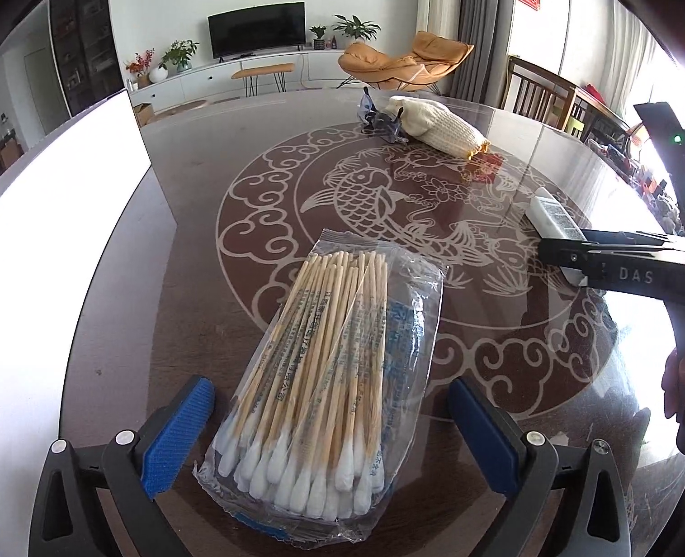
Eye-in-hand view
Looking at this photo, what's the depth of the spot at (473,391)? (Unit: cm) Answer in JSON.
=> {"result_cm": 9.3}
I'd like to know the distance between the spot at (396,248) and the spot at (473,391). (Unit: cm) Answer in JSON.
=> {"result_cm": 8.9}
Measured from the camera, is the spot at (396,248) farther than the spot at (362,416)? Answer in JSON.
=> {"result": true}
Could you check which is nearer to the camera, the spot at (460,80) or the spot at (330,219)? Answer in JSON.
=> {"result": "spot at (330,219)"}
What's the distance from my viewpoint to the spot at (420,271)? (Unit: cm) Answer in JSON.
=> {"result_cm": 14.1}
